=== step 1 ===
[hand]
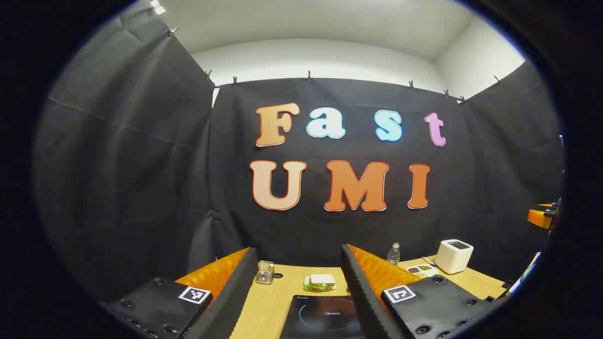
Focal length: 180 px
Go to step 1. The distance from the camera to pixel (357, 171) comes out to 38.3 inches.
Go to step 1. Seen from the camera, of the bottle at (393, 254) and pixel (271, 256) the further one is pixel (271, 256).
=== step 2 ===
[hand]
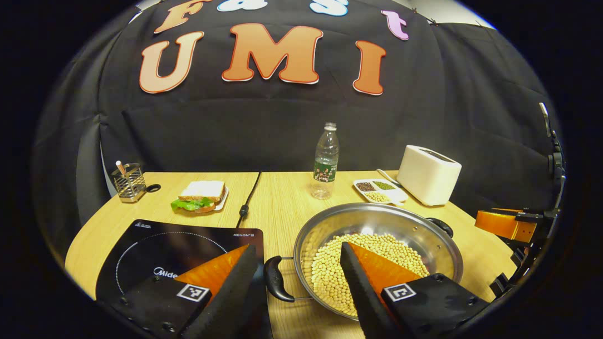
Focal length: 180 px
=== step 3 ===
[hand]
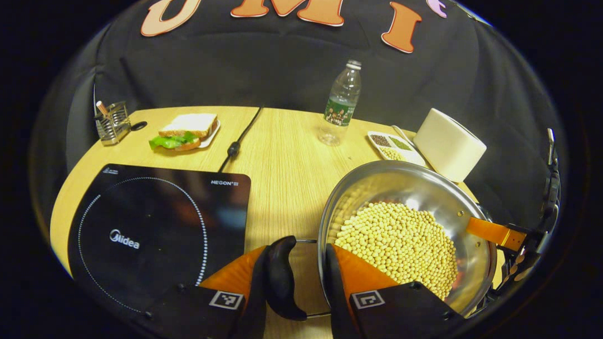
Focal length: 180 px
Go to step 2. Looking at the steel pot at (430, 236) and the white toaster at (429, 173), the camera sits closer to the steel pot.
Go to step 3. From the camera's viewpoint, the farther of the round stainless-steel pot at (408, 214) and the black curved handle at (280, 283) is the round stainless-steel pot.
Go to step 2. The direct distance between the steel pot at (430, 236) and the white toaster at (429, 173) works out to 10.2 inches.
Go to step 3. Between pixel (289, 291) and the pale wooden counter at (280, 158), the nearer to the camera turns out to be pixel (289, 291).
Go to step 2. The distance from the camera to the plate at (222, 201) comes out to 16.6 inches.
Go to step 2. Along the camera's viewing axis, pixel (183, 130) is 22.5 inches out.
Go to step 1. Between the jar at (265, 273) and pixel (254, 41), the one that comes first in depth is the jar at (265, 273).
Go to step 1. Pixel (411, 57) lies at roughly 48.1 inches from the camera.
